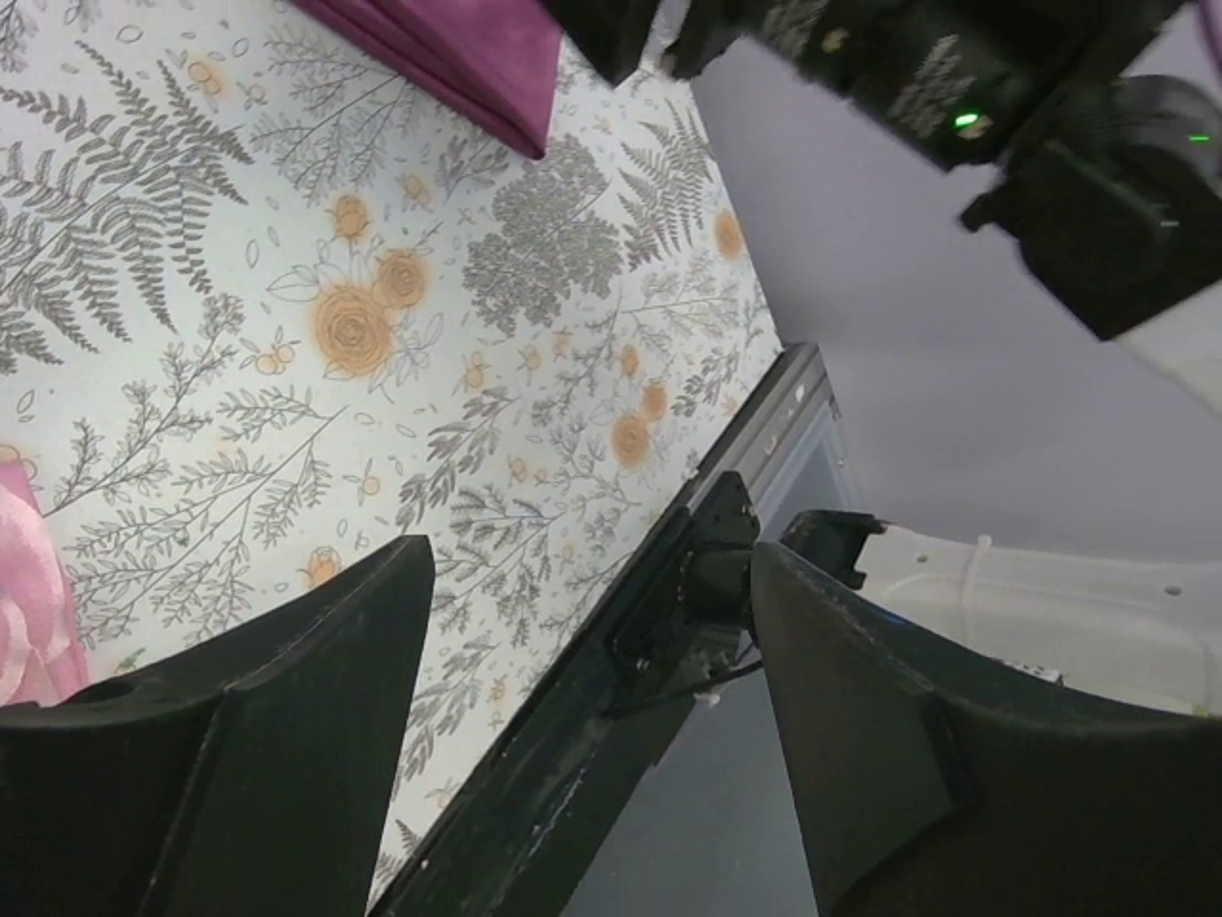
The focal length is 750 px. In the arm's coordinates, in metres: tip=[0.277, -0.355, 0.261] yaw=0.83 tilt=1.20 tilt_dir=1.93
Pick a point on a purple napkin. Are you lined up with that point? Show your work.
Purple napkin: at (482, 56)
Going straight down, the gripper lands at: (154, 545)
Gap right in the image ≈ 0.135 m
Gap up in the image ≈ 0.264 m
Image right, in the arm's axes = (cos(yaw), sin(yaw)) = (cos(0.83), sin(0.83)) = (0.675, 0.738)
Image up, in the arm's axes = (-sin(yaw), cos(yaw)) = (-0.738, 0.675)
Move = gap right × image right + gap up × image up = 0.135 × (0.675, 0.738) + 0.264 × (-0.738, 0.675) = (-0.104, 0.278) m
Goal = tip + move = (0.277, -0.355) + (-0.104, 0.278) = (0.173, -0.077) m
Distance to move = √((-0.104)² + 0.278²) = 0.297 m
Lined up (within 0.02 m)? 0.297 ≥ 0.02, so no
